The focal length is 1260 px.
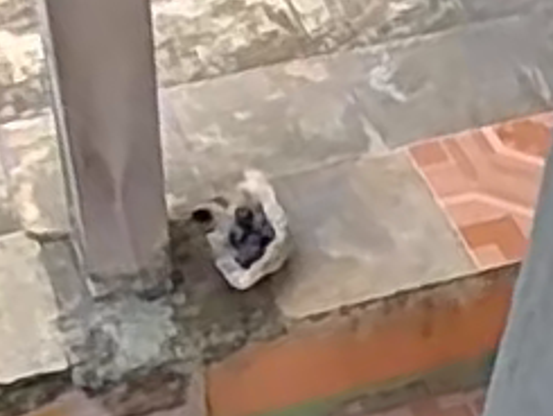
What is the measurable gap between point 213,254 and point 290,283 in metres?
0.126

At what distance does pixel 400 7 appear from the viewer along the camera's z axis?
2.532m

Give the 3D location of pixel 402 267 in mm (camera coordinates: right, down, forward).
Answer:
(197, 94, 1971)

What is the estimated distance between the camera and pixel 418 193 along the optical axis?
2.038 m

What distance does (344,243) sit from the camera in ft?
6.576

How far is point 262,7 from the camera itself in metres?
2.560

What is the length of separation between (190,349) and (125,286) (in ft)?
0.459

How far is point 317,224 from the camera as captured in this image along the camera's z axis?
2.028 m

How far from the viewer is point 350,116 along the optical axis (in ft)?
7.180

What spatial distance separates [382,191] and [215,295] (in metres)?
0.354

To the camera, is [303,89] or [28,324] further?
[303,89]

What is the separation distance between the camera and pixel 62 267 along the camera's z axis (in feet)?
6.311

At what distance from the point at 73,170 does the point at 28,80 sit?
2.390 ft

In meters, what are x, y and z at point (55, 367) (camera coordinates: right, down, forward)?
(-0.314, 0.226, 1.783)

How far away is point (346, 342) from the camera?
6.252 ft

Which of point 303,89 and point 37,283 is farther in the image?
point 303,89

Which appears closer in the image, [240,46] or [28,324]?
[28,324]

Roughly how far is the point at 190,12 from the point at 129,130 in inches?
38.43

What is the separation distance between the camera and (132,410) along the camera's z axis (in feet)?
6.104

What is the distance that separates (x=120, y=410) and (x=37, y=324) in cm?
17.6

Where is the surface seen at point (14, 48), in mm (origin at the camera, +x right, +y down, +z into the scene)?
(-506, -307, 2453)
